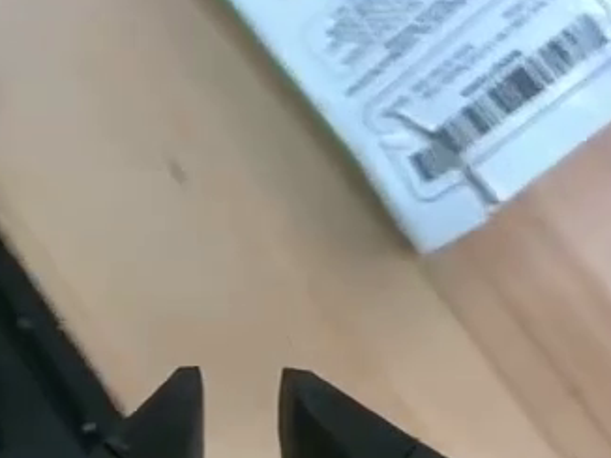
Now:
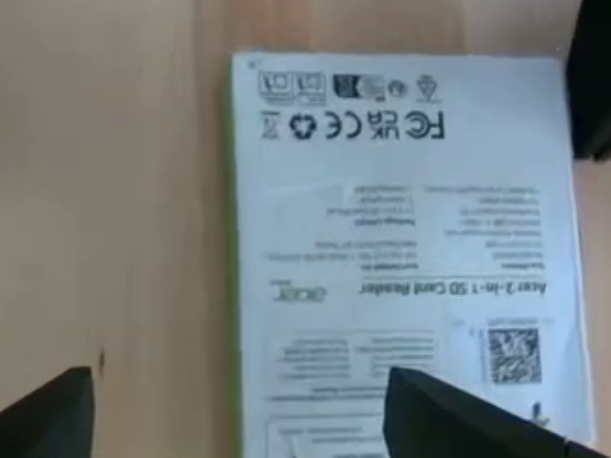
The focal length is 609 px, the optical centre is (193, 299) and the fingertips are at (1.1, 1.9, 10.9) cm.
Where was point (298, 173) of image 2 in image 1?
out of view
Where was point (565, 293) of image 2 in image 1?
out of view
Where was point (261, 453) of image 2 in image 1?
[379, 150]
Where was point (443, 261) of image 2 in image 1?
out of view
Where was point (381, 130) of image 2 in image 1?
out of view
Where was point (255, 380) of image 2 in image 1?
[322, 84]
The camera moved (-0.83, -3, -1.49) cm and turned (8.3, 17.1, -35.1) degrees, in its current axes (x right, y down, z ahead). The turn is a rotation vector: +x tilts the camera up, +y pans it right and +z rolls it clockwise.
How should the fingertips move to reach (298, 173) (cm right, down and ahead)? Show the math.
Same point in image 1: out of view, so can't triangulate
Depth ≈ 13.5 cm
Right of the camera = (x − centre x) × depth / focal length = (298 − 193) × 13.5 / 609 = 2.3 cm
Down from the camera = (y − centre y) × depth / focal length = (173 − 299) × 13.5 / 609 = -2.8 cm
Offset = (right, down, depth) − fingertips = (2.3, -2.8, 13.5) − (1.1, 1.9, 10.9) = (1.2, -4.7, 2.6) cm
Is that point where the fingertips would close? no
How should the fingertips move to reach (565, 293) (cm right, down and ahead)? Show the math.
Same point in image 1: out of view, so can't triangulate
Depth ≈ 14.1 cm
Right of the camera = (x − centre x) × depth / focal length = (565 − 193) × 14.1 / 609 = 8.6 cm
Down from the camera = (y − centre y) × depth / focal length = (293 − 299) × 14.1 / 609 = -0.1 cm
Offset = (right, down, depth) − fingertips = (8.6, -0.1, 14.1) − (1.1, 1.9, 10.9) = (7.5, -2.0, 3.2) cm
Is that point where the fingertips would close? no
